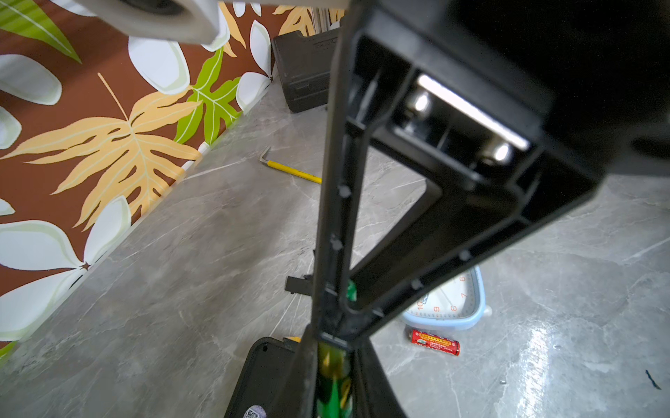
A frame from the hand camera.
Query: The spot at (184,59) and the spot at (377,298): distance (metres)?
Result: About 0.507m.
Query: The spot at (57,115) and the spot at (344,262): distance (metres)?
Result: About 0.450m.
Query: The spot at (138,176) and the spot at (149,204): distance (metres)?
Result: About 0.054m.
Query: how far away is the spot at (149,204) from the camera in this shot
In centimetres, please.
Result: About 43.5cm.
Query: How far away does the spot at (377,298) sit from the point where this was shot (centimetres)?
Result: About 6.9cm.
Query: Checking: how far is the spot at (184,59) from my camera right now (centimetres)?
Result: About 40.6cm.
